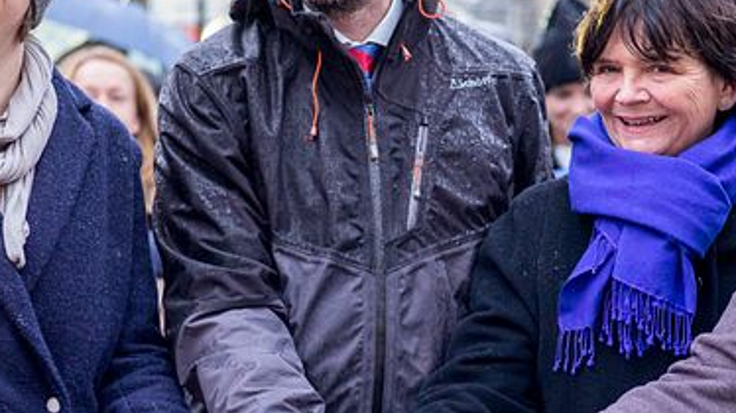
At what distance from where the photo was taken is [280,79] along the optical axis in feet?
12.9

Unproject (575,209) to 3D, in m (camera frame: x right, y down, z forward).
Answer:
(0.47, 0.01, 3.74)

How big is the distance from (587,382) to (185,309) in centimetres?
95

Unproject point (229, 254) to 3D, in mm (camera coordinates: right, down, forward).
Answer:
(-321, 112, 3820)

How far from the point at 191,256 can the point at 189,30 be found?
74.8 feet

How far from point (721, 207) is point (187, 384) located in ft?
4.23

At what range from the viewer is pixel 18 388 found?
3.36 m

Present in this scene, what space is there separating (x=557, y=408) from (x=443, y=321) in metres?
0.37

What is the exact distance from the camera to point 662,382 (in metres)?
3.47

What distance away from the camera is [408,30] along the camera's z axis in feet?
13.3

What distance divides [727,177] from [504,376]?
673mm

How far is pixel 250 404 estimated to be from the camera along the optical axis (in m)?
3.61

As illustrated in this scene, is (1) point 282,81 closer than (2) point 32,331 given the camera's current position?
No

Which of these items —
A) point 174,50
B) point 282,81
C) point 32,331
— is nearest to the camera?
point 32,331

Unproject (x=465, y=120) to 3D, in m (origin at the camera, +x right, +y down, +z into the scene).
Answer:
(0.24, -0.21, 4.01)

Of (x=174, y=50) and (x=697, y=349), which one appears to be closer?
(x=697, y=349)

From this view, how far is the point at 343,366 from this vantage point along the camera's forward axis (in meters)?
3.80

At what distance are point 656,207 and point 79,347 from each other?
128 cm

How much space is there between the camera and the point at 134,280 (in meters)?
3.74

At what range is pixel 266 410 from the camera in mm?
3594

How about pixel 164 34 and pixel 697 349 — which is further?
pixel 164 34

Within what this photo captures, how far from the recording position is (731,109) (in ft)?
12.6

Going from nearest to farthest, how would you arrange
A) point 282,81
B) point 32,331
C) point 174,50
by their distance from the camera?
point 32,331 → point 282,81 → point 174,50
